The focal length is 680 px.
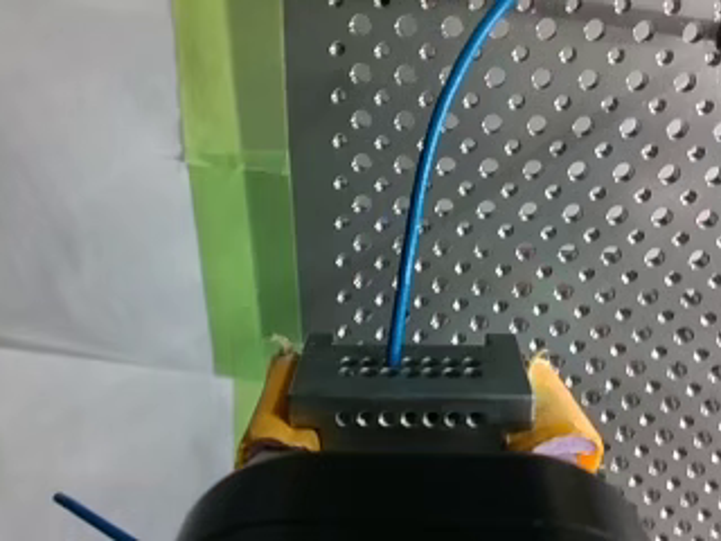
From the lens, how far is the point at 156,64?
321 millimetres

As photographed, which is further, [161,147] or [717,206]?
[161,147]

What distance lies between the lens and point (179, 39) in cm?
31.5

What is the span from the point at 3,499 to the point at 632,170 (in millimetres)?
434

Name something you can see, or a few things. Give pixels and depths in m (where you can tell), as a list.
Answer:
- perforated table (652, 280): 0.320 m
- grey connector (411, 377)
- blue cable (415, 246)

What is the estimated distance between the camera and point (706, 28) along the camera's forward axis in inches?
10.89

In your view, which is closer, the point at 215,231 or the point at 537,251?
the point at 537,251

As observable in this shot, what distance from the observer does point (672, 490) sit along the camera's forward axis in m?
0.362

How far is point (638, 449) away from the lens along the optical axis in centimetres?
35.8

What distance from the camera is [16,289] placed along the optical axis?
384 millimetres

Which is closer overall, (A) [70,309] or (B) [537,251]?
(B) [537,251]

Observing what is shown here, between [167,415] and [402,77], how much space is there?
23.4cm

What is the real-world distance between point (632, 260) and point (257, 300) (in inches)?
7.42

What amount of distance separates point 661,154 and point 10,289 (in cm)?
34.2

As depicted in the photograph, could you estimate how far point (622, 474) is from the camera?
14.28 inches

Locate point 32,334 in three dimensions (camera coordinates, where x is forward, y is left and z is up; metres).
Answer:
(0.394, 0.184, -0.036)

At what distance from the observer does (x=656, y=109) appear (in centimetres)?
29.5

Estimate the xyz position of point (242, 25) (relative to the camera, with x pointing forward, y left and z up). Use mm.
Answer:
(308, 52, 108)
